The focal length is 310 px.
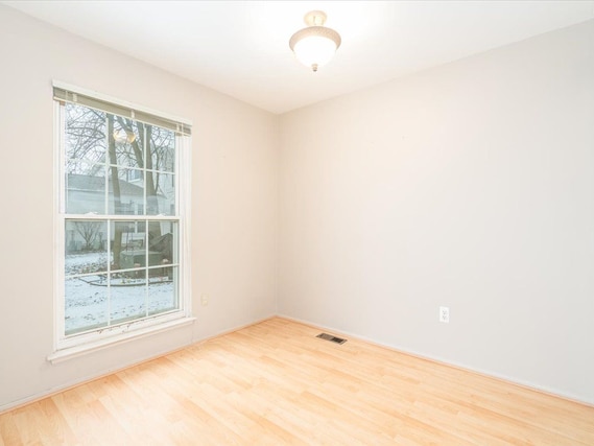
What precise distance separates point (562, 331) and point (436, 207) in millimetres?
1248

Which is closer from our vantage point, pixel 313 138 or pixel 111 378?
pixel 111 378

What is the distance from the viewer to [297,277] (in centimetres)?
390

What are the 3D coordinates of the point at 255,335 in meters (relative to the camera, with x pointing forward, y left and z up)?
(3.36, 0.46, -1.23)

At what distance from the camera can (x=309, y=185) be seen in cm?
377

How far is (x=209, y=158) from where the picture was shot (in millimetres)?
3243

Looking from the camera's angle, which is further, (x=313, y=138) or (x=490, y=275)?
(x=313, y=138)

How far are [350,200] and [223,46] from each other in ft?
6.25

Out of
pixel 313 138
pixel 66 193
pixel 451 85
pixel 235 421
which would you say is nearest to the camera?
pixel 235 421

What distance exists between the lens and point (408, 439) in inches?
71.5

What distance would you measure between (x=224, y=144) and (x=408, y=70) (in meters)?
1.98

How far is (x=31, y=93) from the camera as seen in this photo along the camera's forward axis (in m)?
2.06

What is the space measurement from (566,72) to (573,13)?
370 mm

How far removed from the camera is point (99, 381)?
2318 mm

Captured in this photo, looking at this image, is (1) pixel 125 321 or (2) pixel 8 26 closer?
(2) pixel 8 26

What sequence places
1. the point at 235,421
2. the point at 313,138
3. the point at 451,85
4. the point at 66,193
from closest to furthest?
the point at 235,421
the point at 66,193
the point at 451,85
the point at 313,138

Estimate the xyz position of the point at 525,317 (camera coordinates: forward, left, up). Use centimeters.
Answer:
(245, -174, -72)

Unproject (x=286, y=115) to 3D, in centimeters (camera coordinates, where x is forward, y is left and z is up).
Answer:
(401, 14, 140)

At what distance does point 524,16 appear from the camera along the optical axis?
2197 millimetres

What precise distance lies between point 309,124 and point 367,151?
0.89m

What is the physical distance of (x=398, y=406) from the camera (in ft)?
6.96

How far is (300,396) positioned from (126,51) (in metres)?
3.05

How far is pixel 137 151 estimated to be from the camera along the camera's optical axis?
2.71m
